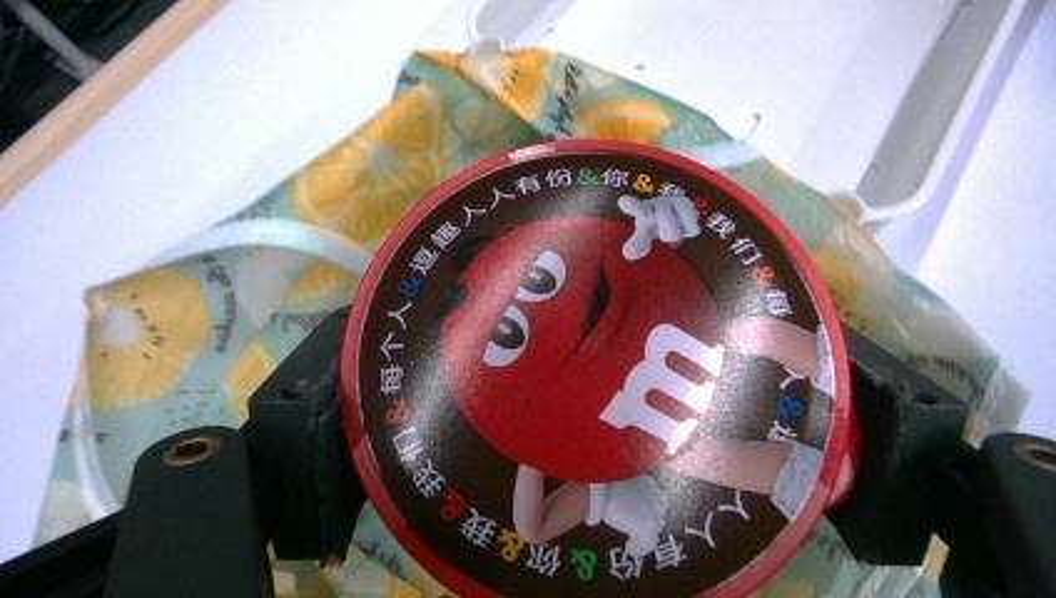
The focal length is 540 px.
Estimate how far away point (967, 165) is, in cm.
23.8
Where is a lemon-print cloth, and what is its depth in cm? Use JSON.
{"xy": [202, 317], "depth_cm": 16.5}
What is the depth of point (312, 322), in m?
0.16
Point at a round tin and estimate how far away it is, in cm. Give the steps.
Pixel: (596, 355)
Endpoints: (342, 367), (845, 367)
Span in the image = 845 − 342 = 503 px
Physical span ≈ 6.5 cm
Depth = focal length × physical span / span in the image = 540 × 6.5 / 503 = 7.0 cm
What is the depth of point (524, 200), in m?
0.08
